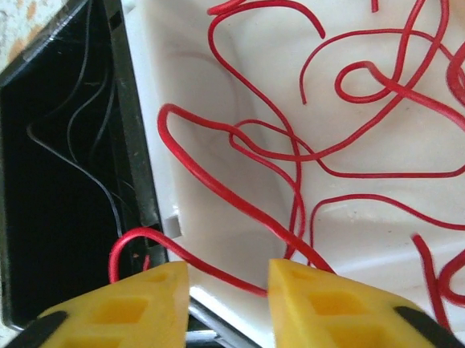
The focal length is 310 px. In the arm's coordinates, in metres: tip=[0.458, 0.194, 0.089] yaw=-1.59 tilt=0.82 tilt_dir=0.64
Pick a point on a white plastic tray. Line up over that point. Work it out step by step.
White plastic tray: at (363, 239)
Going straight down, the gripper lands at: (309, 249)
Gap right in the image ≈ 0.025 m
Gap up in the image ≈ 0.005 m
Image right, in the arm's axes = (cos(yaw), sin(yaw)) = (cos(-1.59), sin(-1.59)) = (-0.019, -1.000)
Image up, in the arm's axes = (-sin(yaw), cos(yaw)) = (1.000, -0.019)
Move = gap right × image right + gap up × image up = 0.025 × (-0.019, -1.000) + 0.005 × (1.000, -0.019) = (0.005, -0.025) m
Goal = tip + move = (0.458, 0.194) + (0.005, -0.025) = (0.463, 0.169) m
Distance to move = √(0.005² + (-0.025)²) = 0.025 m
Lined up before the move (within 0.02 m)? 0.025 ≥ 0.02, so no
